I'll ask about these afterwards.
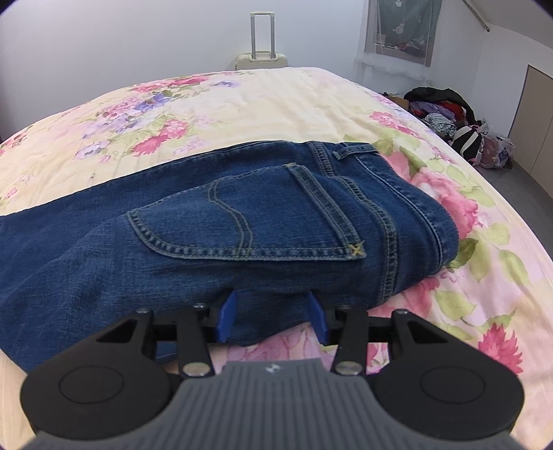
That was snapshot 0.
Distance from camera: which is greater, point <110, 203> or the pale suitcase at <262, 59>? pale suitcase at <262, 59>
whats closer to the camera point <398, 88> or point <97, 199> point <97, 199>
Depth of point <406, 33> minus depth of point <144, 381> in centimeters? 154.3
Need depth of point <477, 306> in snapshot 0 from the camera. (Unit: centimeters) 17.6
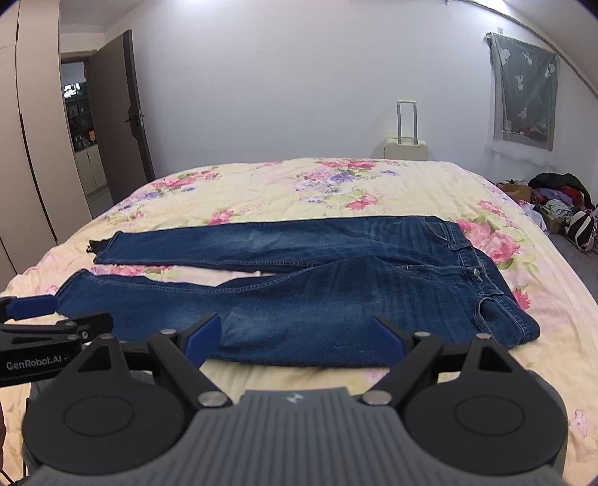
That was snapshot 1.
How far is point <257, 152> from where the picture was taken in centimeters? 240.0
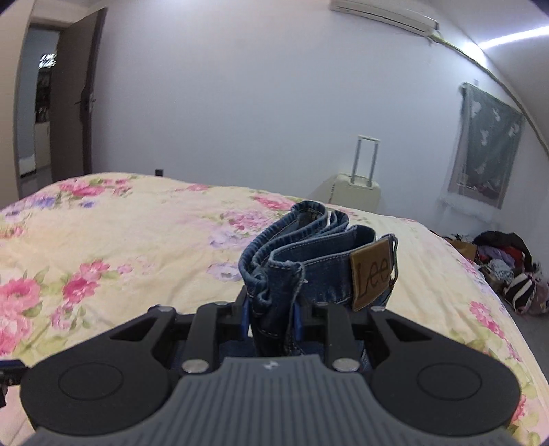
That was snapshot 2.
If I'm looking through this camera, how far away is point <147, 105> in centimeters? 184.6
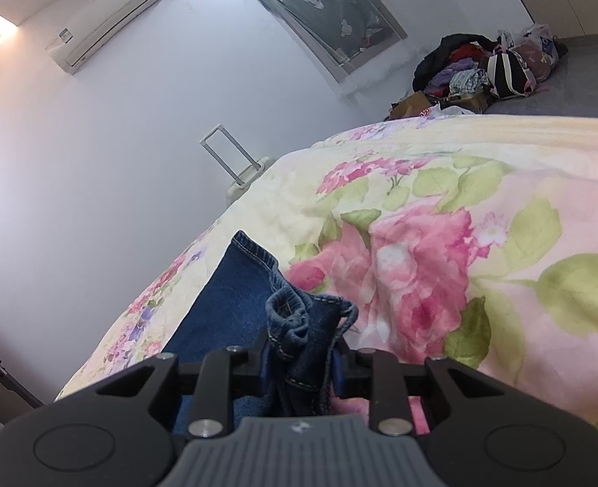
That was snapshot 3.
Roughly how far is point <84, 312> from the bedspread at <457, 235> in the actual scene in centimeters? 234.6
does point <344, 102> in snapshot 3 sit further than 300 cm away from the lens no
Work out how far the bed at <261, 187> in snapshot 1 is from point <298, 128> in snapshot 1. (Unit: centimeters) 146.3
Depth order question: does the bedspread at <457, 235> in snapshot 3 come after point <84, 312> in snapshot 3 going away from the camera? no
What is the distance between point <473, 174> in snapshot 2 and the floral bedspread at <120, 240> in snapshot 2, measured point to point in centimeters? 265.1
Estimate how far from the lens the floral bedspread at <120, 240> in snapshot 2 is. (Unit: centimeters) 53.0
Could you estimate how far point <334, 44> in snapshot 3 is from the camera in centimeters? 197.3
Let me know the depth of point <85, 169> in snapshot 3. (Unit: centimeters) 168.0
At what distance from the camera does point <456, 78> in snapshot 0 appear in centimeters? 185.3
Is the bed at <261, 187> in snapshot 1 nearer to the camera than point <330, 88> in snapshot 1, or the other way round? bed at <261, 187> in snapshot 1
